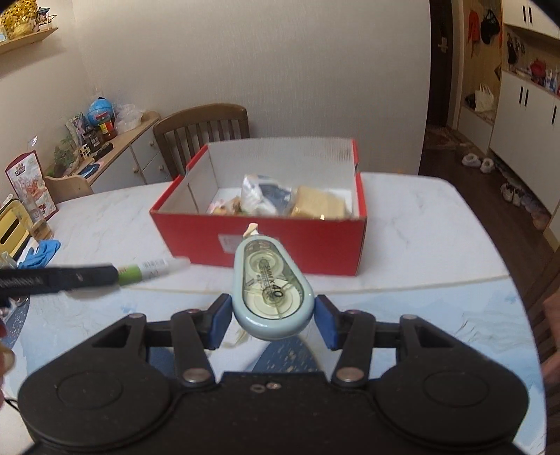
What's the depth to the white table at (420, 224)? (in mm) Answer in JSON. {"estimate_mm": 402}
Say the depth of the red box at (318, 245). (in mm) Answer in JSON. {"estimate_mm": 311}
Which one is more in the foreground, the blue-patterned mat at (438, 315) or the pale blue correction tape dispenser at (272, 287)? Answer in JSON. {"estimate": "pale blue correction tape dispenser"}
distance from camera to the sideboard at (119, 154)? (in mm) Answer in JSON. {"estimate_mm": 826}
